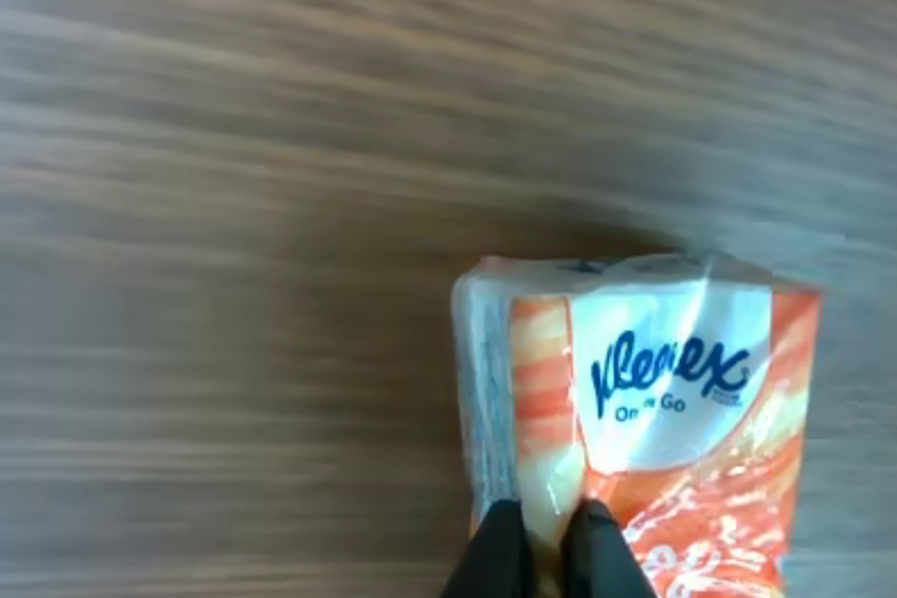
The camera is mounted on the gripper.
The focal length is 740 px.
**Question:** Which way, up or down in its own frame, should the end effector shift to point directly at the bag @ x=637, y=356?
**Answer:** up

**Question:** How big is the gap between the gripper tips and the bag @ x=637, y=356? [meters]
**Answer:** roughly 0.027 meters

